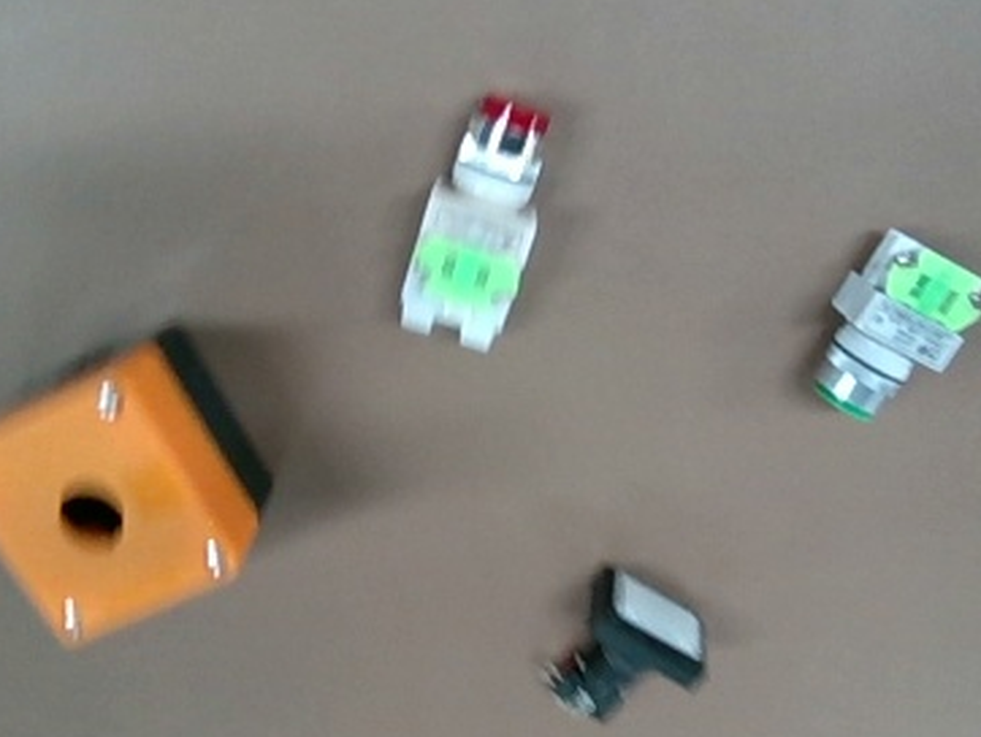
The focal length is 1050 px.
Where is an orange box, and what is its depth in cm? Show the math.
Position in the image: (117, 494)
Endpoints: (0, 560), (242, 431)
Apparent size = √((242 - 0)² + (560 - 431)²) = 274 px
Real size ≈ 9.2 cm
Depth = focal length · real size / apparent size = 1050 · 9.2 / 274 = 35.3 cm
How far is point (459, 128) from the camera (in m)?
0.359
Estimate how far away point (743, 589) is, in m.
0.431
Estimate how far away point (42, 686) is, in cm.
44.5
